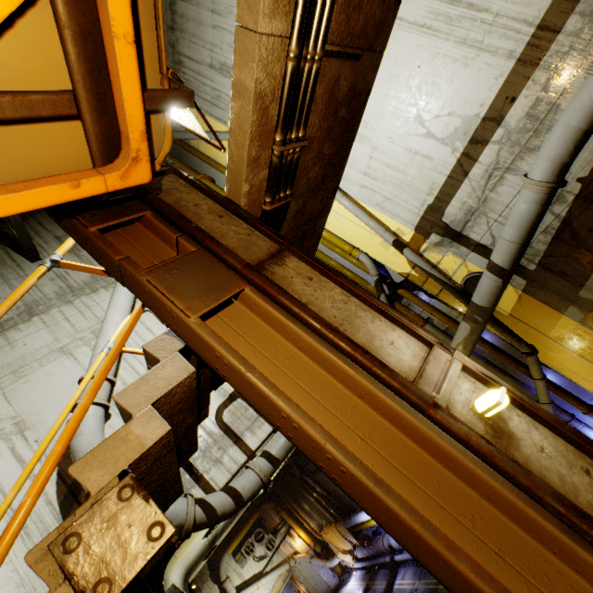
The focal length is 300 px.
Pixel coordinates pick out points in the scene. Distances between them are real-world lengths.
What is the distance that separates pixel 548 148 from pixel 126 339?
21.2 feet

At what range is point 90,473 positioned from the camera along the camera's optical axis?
179 centimetres

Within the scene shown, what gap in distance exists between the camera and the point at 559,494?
148 cm

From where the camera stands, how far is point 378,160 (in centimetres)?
749

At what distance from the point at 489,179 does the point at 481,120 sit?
1157 mm

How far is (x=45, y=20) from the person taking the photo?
4.58 feet

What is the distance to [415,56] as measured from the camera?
239 inches

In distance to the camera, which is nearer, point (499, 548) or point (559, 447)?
point (499, 548)

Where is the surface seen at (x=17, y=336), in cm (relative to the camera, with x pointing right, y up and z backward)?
(-683, -99, -725)

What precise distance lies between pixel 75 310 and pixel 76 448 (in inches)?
175

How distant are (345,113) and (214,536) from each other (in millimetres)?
14299

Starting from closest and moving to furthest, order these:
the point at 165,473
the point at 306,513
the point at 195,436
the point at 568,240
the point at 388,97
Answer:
the point at 165,473 → the point at 195,436 → the point at 568,240 → the point at 388,97 → the point at 306,513

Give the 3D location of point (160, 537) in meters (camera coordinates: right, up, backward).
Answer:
(-0.75, -1.33, -1.63)

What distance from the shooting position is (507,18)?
5.08m

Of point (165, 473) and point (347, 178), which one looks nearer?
point (165, 473)

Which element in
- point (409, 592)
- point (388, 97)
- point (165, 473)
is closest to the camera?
point (165, 473)

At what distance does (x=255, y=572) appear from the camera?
18.6 meters

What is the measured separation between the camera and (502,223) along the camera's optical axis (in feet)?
21.4

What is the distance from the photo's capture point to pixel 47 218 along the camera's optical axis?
10297 millimetres

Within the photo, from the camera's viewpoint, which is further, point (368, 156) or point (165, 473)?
point (368, 156)

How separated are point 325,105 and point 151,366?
2.97 meters

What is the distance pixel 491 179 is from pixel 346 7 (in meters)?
5.34

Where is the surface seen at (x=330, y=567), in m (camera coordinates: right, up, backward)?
(2.19, -17.55, -19.20)
